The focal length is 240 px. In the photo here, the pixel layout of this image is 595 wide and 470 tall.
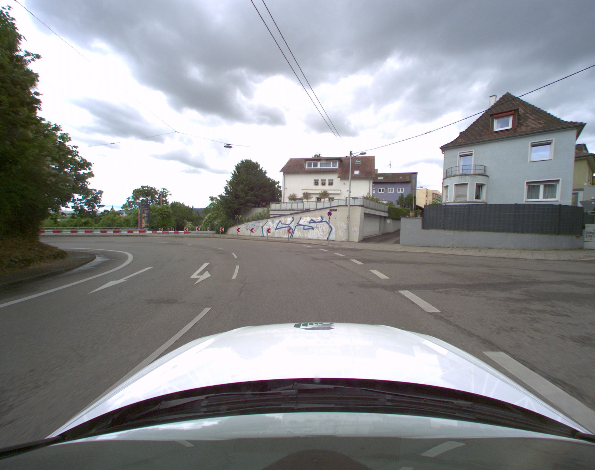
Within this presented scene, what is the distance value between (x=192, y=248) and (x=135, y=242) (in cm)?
1370

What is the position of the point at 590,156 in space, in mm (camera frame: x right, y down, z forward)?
(30562, -8031, 23478)

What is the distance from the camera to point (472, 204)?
51.8ft

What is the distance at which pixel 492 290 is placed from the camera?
216 inches

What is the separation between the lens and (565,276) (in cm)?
690

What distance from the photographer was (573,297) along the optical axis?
15.8ft

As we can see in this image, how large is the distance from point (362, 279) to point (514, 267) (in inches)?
240

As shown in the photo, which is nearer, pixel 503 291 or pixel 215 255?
pixel 503 291

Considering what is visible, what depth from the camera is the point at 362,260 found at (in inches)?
445

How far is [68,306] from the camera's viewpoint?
18.6ft

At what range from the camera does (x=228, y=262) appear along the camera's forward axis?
12.2m

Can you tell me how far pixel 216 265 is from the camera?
449 inches

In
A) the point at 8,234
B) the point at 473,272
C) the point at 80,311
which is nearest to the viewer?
the point at 80,311

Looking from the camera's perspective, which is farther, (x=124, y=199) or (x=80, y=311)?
(x=124, y=199)

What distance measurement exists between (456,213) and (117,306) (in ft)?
62.0

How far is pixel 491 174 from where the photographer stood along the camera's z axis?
59.8 feet

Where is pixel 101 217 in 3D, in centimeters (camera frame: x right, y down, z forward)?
(-3755, -340, 4881)

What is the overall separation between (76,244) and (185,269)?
27.9m

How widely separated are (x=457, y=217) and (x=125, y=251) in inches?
1049

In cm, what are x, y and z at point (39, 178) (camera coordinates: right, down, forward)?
(-1233, -267, 1231)

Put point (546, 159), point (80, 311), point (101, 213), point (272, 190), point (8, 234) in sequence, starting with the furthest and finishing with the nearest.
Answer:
1. point (101, 213)
2. point (272, 190)
3. point (546, 159)
4. point (8, 234)
5. point (80, 311)

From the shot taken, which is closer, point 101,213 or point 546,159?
point 546,159

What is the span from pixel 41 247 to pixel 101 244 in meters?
16.0
